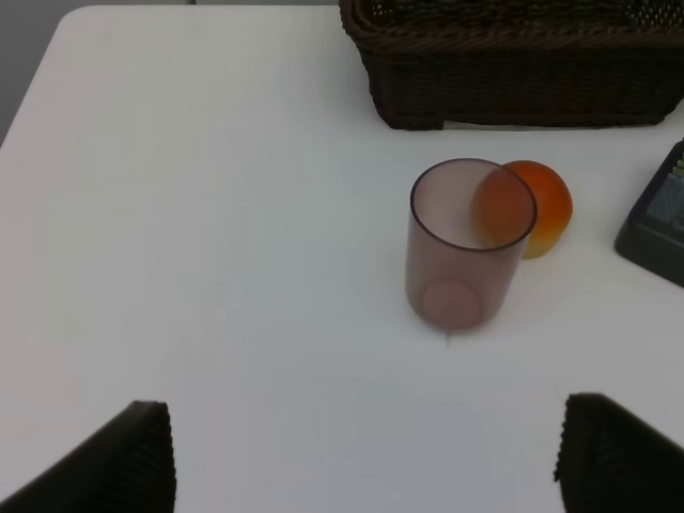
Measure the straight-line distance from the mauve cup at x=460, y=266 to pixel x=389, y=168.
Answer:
roughly 17.6 centimeters
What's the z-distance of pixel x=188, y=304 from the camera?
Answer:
roughly 44.4 centimeters
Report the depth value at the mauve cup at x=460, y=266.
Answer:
roughly 35.7 centimeters
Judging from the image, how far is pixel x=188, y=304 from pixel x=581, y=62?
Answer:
roughly 32.1 centimeters
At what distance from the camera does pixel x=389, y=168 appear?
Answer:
roughly 51.4 centimeters
